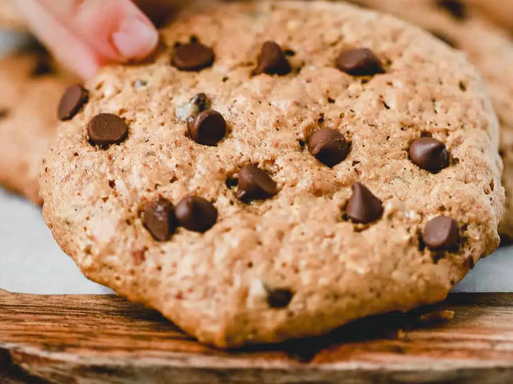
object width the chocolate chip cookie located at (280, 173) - 8.0 cm
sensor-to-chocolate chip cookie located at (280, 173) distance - 23.0 cm
